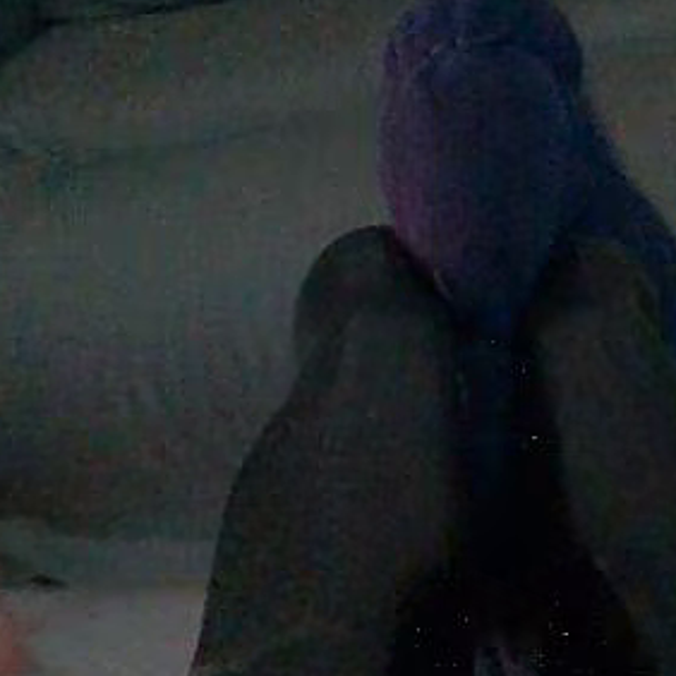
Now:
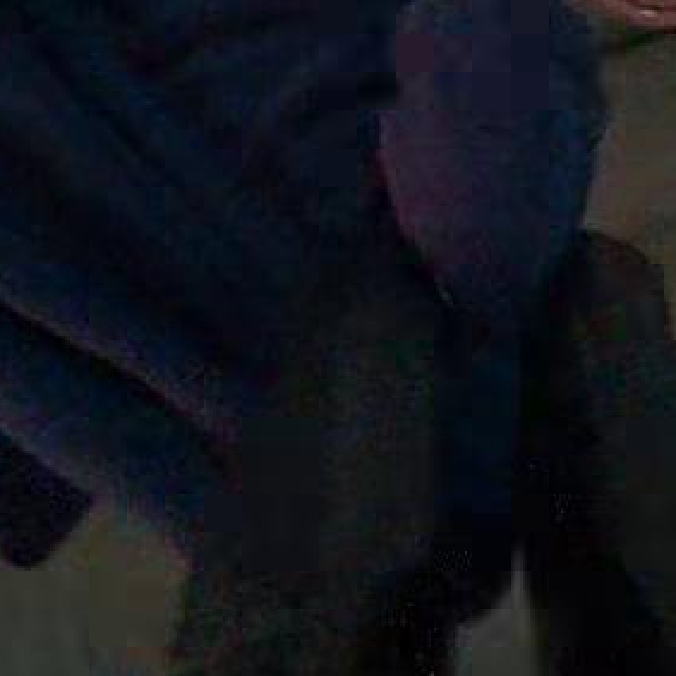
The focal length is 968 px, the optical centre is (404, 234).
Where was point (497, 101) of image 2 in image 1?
moved
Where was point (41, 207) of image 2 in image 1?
out of view
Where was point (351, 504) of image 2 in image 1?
on the gripper
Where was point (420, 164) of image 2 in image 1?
moved
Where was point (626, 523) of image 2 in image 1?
on the gripper
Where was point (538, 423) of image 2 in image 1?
on the gripper
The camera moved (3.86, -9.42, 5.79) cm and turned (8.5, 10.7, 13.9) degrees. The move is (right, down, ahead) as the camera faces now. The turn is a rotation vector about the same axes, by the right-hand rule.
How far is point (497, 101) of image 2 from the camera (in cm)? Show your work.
In image 1: it moved, so can't triangulate
Depth by eye ≈ 7.5 cm
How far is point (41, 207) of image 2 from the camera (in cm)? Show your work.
In image 1: out of view, so can't triangulate
Depth by eye ≈ 10.0 cm
